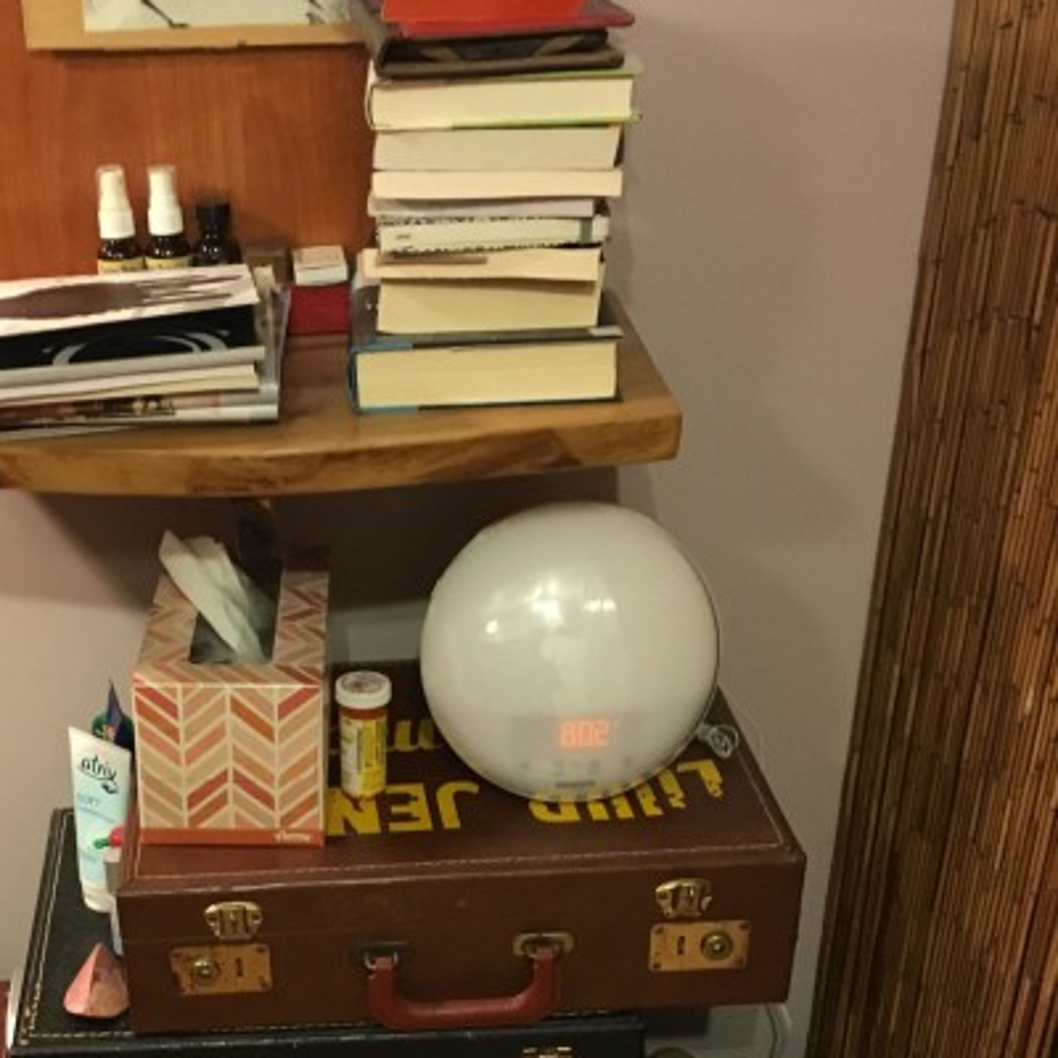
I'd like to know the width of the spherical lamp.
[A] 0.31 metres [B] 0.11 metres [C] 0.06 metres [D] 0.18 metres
D
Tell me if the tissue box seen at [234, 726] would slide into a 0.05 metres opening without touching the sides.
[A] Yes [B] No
B
